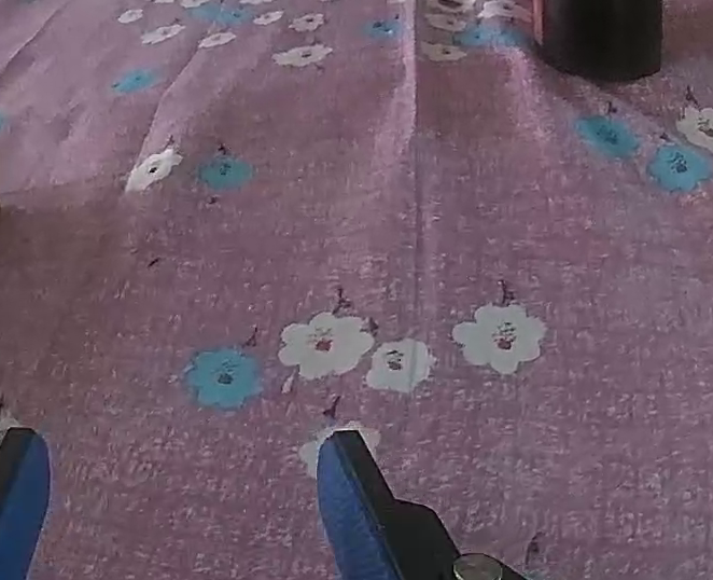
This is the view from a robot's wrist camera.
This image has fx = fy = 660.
The camera depth at the spot at pixel (495,4) is 11.8 inches.
Between the spot at pixel (349,24) and the spot at pixel (103,248), the one that lies farther from the camera is the spot at pixel (349,24).
The distance of the spot at pixel (109,215) from the spot at pixel (349,24) is about 6.2 inches.
In this photo, of the spot at pixel (133,460) and the spot at pixel (687,549), the one closer to the camera is the spot at pixel (687,549).
Out of the spot at pixel (109,215) and the spot at pixel (209,579), closest to the camera is the spot at pixel (209,579).
Going straight from the spot at pixel (687,549) to the spot at pixel (495,4) covers 10.0 inches.
